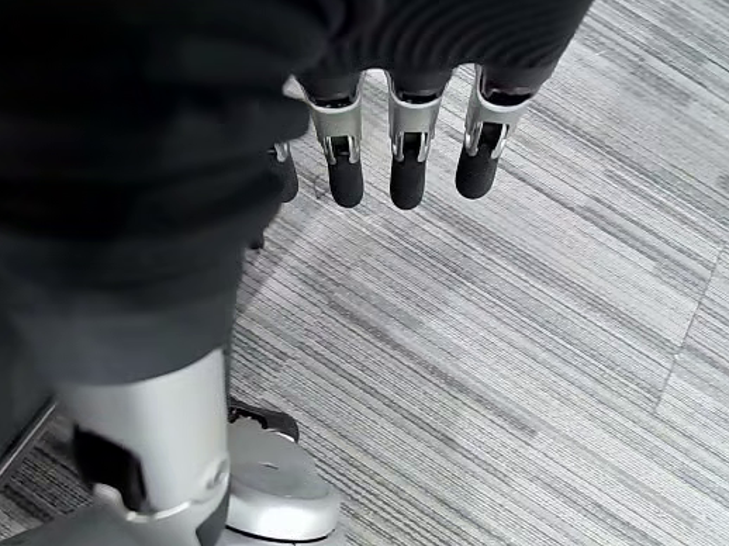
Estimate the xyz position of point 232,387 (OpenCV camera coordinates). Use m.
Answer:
(-0.168, 0.147, 0.561)

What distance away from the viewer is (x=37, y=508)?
0.496 meters

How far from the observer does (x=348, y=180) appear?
0.637 ft

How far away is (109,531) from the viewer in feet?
0.382

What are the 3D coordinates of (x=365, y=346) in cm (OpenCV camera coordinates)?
(0.1, 10.0, 59.0)

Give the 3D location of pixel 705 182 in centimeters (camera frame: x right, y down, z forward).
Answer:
(53.9, -14.2, 70.4)

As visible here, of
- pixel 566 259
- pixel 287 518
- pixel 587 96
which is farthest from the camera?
pixel 587 96

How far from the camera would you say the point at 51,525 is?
0.122 m

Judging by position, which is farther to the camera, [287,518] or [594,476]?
[594,476]

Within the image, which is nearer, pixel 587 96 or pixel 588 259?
pixel 588 259

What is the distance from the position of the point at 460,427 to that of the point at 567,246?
0.309 metres

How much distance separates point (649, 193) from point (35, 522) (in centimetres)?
93.2

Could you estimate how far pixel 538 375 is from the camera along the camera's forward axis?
1.938 ft

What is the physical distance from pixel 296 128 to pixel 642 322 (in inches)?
27.14

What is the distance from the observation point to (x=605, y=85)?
750 mm

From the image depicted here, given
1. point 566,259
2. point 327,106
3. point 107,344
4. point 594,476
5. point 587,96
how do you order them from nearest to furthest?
1. point 107,344
2. point 327,106
3. point 594,476
4. point 566,259
5. point 587,96

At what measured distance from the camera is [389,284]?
0.618 metres

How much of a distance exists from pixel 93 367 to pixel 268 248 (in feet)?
1.873

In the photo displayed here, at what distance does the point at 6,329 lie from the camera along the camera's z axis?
241 mm

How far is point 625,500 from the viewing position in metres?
0.547

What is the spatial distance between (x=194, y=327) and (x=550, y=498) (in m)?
0.609

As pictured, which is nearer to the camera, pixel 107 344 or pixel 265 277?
pixel 107 344

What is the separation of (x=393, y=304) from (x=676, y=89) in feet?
2.013
